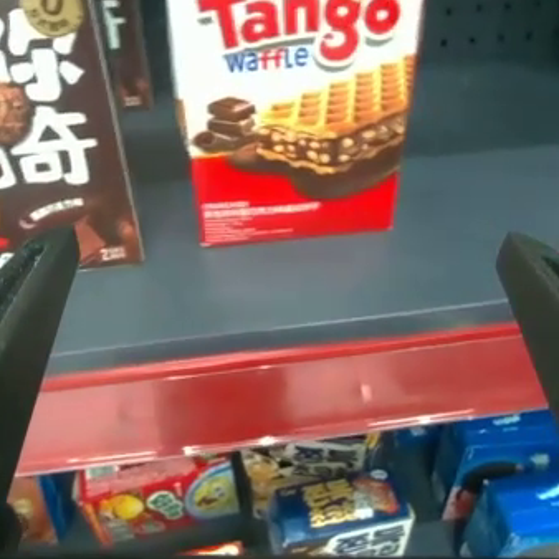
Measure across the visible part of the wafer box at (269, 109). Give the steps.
Physical size ≈ 10.0 cm
Edges: (179, 109), (409, 109)
Size in the image = 409 - 179 = 230 px
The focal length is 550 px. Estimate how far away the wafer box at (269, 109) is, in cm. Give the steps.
Depth = focal length * physical size / size in the image = 550 * 10.0 / 230 = 23.9 cm
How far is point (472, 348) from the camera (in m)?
0.226
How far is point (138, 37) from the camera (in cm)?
37.0
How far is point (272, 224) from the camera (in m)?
0.267
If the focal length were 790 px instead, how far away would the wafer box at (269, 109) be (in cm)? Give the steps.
Depth = focal length * physical size / size in the image = 790 * 10.0 / 230 = 34.3 cm
